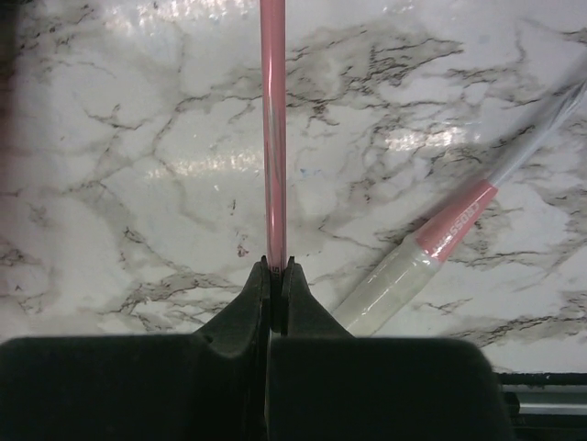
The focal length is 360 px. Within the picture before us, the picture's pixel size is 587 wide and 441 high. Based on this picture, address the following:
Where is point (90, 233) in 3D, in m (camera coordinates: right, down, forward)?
(-0.130, 0.007, 0.225)

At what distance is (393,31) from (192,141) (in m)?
0.11

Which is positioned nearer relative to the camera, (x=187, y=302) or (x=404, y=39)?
(x=404, y=39)

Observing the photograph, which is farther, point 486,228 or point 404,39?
point 486,228

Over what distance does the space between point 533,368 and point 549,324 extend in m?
0.04

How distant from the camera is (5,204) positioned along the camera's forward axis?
0.22m

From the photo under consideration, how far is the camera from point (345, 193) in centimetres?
19.4

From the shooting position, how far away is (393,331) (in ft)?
0.78

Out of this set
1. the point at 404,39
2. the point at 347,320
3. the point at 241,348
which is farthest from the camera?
the point at 347,320

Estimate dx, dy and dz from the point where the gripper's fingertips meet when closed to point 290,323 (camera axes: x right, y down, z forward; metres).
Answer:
(0.005, 0.004, -0.065)

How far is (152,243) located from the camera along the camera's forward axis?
224 millimetres

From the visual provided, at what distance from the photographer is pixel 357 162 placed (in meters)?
0.18

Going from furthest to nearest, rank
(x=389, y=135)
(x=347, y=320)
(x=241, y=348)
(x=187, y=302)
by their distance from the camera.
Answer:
(x=187, y=302)
(x=347, y=320)
(x=389, y=135)
(x=241, y=348)

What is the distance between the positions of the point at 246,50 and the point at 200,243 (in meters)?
0.11

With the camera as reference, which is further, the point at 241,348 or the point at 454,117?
the point at 454,117

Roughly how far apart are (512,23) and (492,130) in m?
0.04

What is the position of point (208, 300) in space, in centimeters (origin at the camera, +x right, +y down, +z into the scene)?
(-5.9, 5.3, 24.1)

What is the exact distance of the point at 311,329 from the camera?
0.264ft

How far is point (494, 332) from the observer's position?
22.8cm

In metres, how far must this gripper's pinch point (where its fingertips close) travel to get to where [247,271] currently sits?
0.08

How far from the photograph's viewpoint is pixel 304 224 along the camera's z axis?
0.675 feet

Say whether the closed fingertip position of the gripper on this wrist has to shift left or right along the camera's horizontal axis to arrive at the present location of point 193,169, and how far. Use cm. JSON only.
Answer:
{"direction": "left", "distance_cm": 5.0}

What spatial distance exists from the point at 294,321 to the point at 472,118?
0.14m

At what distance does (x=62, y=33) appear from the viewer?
17.0 cm

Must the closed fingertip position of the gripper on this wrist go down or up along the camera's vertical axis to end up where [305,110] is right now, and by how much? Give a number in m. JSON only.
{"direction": "up", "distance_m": 0.074}

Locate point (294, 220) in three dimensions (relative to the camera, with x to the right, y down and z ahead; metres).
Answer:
(-0.001, -0.001, 0.205)

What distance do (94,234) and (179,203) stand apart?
6.5cm
